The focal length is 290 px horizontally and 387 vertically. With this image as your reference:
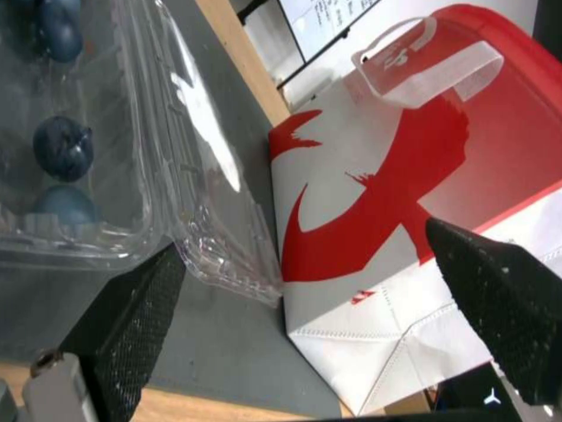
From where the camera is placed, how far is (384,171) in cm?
28.8

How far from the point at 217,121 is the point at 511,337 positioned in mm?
293

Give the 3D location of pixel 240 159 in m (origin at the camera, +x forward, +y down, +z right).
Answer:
(0.340, -0.046, -0.049)

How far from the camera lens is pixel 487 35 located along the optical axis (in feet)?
0.878

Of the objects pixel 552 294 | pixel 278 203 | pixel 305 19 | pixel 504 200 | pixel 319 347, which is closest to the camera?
pixel 552 294

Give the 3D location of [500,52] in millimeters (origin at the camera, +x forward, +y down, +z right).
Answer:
(256, -106, 197)

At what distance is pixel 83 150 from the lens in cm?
12.6

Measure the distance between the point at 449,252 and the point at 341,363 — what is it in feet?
0.756

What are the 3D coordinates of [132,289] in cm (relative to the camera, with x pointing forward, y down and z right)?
(8.2, 1.7, -4.3)

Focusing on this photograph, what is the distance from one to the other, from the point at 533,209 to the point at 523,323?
0.194 m

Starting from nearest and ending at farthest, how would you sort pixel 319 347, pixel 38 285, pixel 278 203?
pixel 38 285, pixel 319 347, pixel 278 203

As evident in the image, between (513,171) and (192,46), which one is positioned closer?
(513,171)

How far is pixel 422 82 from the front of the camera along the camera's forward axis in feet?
0.829

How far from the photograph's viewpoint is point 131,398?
7.5 cm

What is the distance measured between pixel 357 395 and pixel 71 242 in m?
0.339

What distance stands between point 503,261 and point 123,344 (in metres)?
0.107

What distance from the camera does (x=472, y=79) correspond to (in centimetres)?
26.6

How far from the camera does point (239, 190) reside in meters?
0.303

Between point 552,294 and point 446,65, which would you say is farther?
point 446,65

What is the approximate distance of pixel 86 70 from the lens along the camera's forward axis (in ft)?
0.542

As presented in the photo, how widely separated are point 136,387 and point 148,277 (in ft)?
0.076

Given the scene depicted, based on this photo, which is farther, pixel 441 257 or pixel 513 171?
pixel 513 171

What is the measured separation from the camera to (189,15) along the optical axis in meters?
0.361
